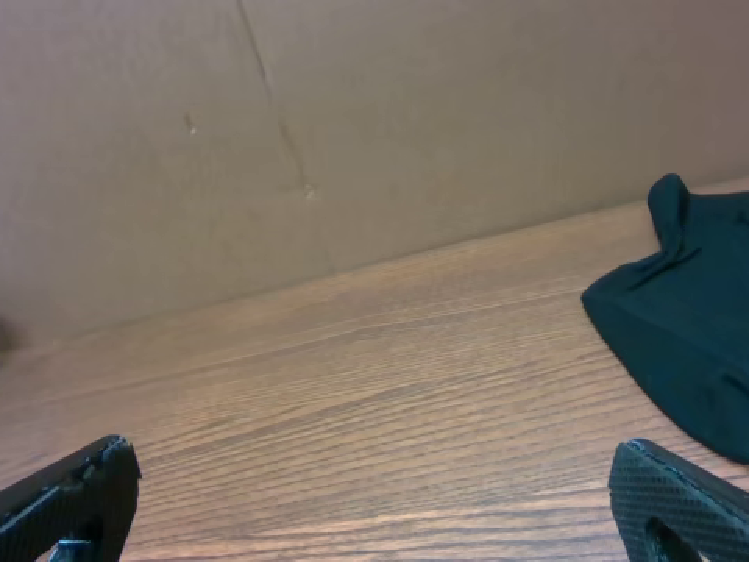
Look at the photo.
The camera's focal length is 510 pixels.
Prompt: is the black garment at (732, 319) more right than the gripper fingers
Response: Yes.

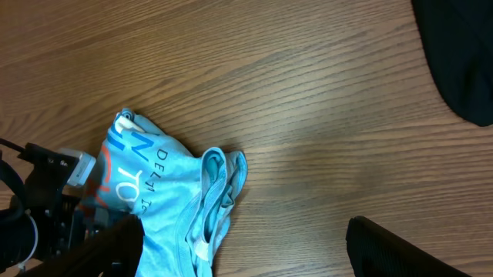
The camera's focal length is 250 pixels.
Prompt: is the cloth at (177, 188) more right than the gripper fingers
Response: No.

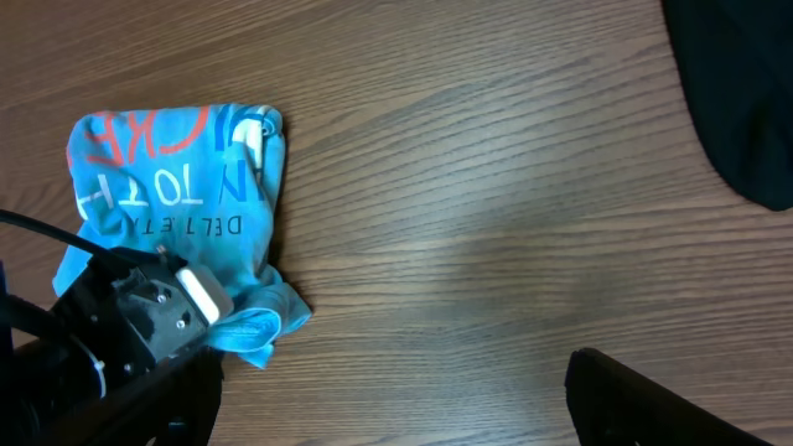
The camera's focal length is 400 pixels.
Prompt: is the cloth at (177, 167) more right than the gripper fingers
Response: No.

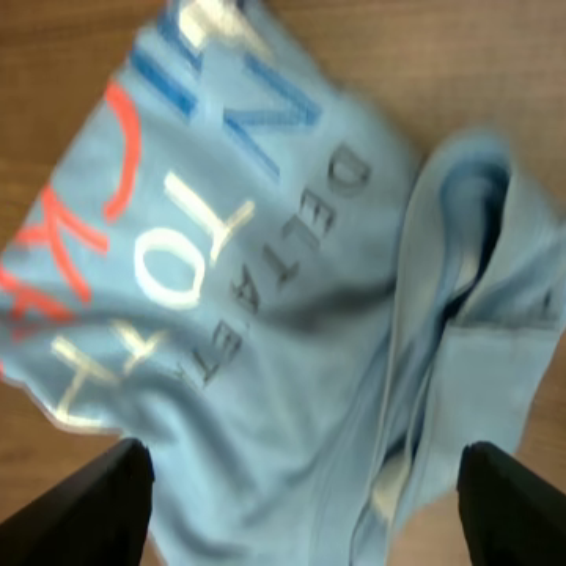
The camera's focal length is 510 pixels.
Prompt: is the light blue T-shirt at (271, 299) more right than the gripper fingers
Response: No.

